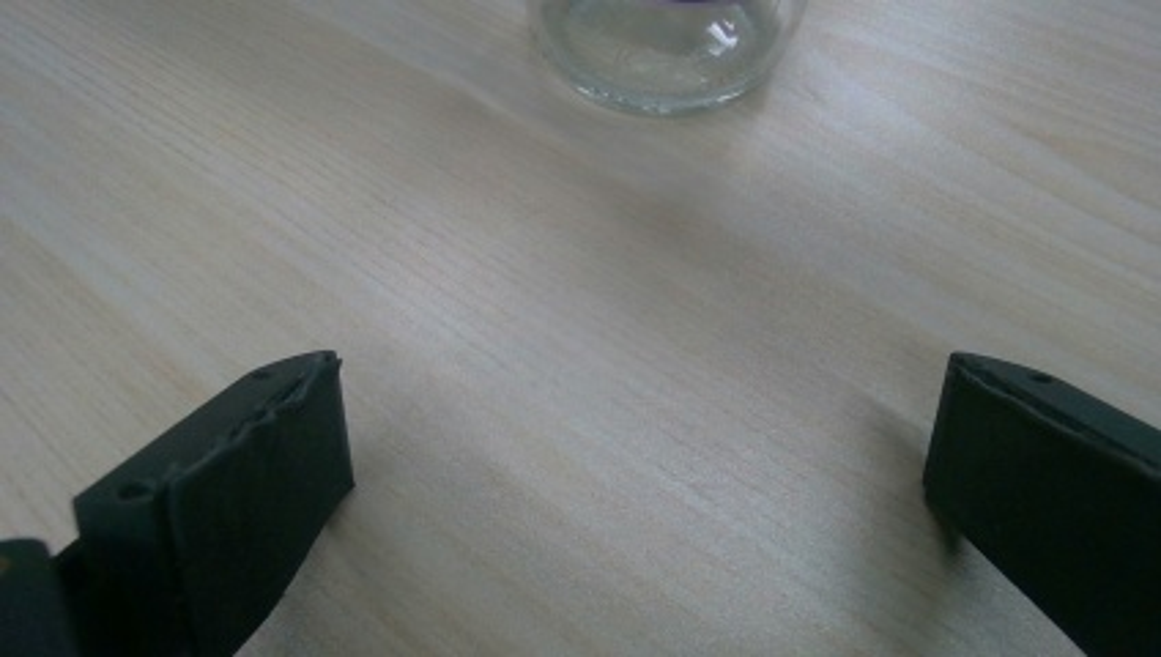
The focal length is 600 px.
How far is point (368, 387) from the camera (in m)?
0.106
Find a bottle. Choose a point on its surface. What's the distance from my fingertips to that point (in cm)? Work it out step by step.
Where the fingertips would meet: at (626, 363), depth ≈ 11.2 cm
Bottle: at (655, 56), depth ≈ 14.2 cm
Forward = object depth - fingertip depth = 14.2 - 11.2 = 3.0 cm
Right of the fingertips ≈ 0.9 cm
Down from the fingertips ≈ -7.2 cm
Distance = √(forward² + right² + down²) = √(3.0² + 0.9² + (-7.2)²) = 7.9 cm
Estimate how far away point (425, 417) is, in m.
0.103
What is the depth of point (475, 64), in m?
0.143
